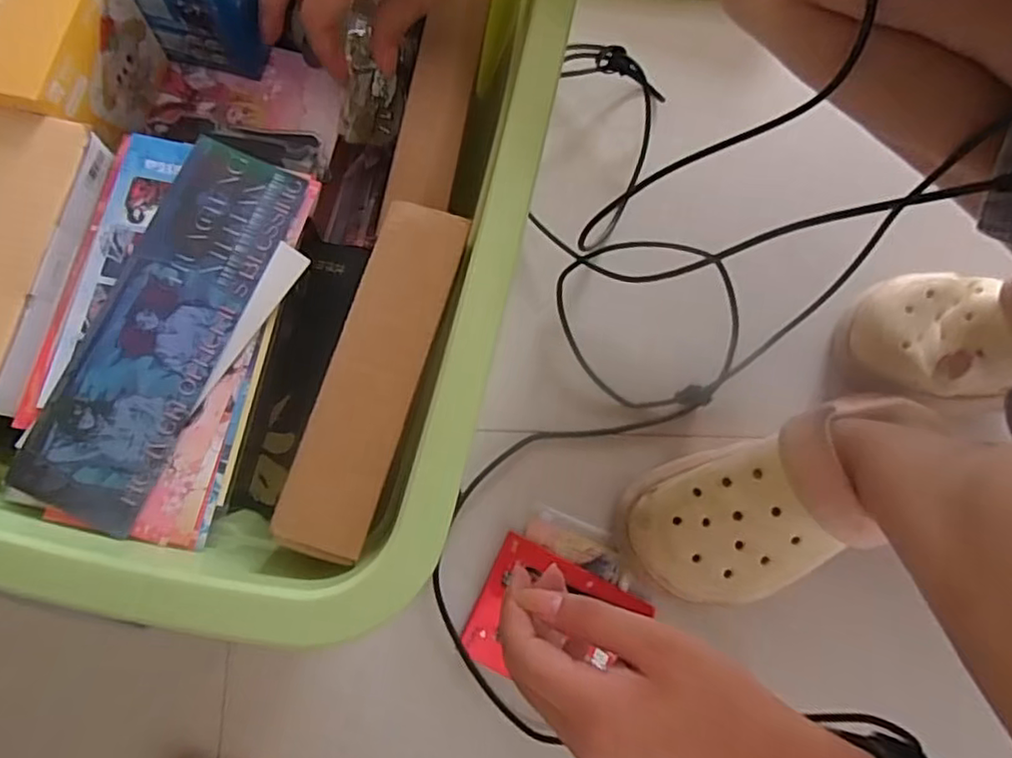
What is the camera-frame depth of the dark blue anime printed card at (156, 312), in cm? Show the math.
Edge pixels: (278, 167), (66, 523)
Real size across the view ≈ 18.9 cm
Size in the image = √((278 − 66)² + (523 − 167)²) = 414 px
Focal length ≈ 630 px
Depth = focal length × real size ÷ size in the image = 630 × 18.9 ÷ 414 = 28.8 cm
